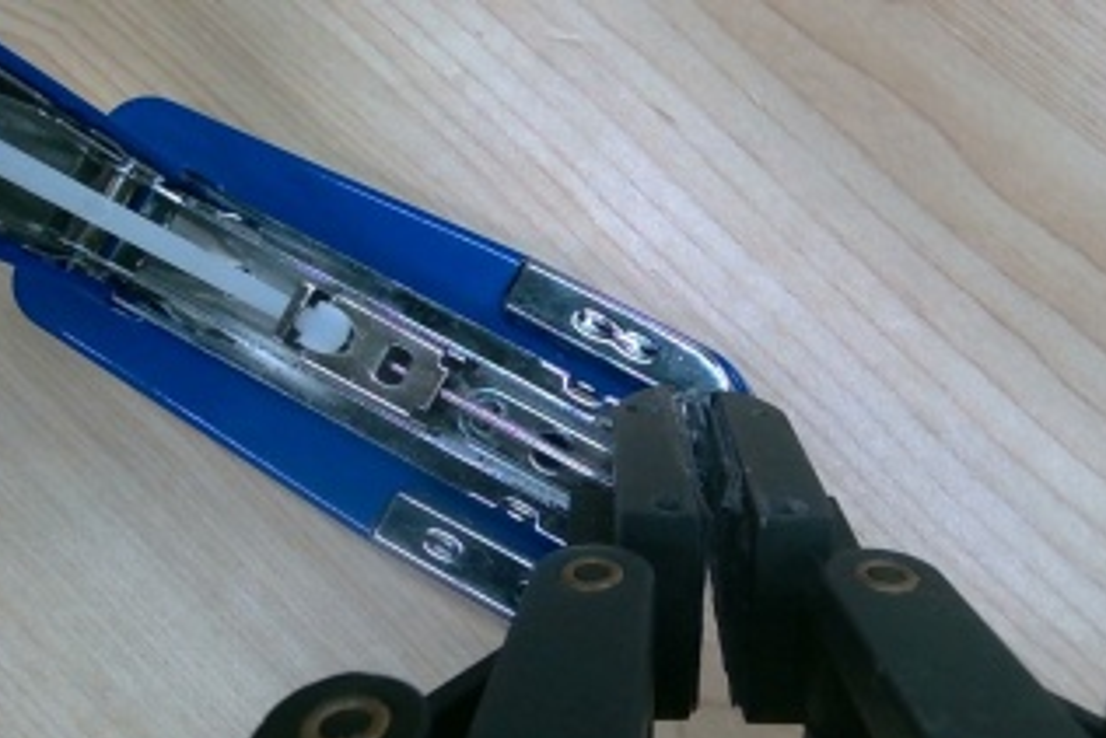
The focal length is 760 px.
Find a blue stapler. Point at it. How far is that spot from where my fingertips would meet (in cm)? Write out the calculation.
Where the fingertips would meet: pixel (692, 463), depth ≈ 11.2 cm
Blue stapler: pixel (400, 362), depth ≈ 13.0 cm
Ahead = object depth - fingertip depth = 13.0 - 11.2 = 1.8 cm
Right of the fingertips ≈ -4.8 cm
Down from the fingertips ≈ -1.6 cm
Total distance = √(ahead² + right² + down²) = √(1.8² + (-4.8)² + (-1.6)²) = 5.4 cm
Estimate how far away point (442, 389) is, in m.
0.118
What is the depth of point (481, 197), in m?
0.146
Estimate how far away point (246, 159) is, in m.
0.140
